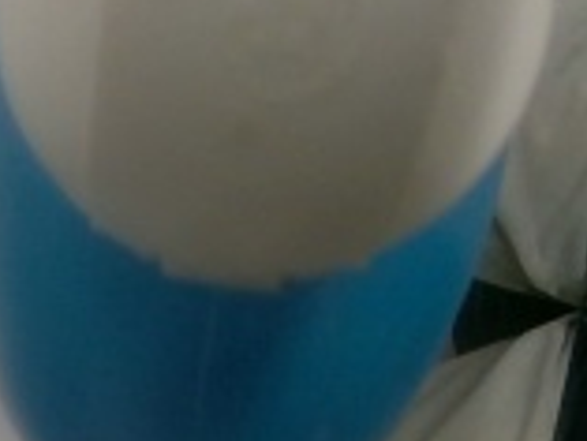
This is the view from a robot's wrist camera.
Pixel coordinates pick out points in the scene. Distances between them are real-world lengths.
Distance (point column 532, row 259, point column 431, row 420)	11.6 cm
Distance (point column 555, row 113, point column 525, row 368)	14.9 cm
Distance (point column 450, row 394, point column 529, row 364)	4.9 cm
estimated depth of point column 431, row 420	50.6 cm
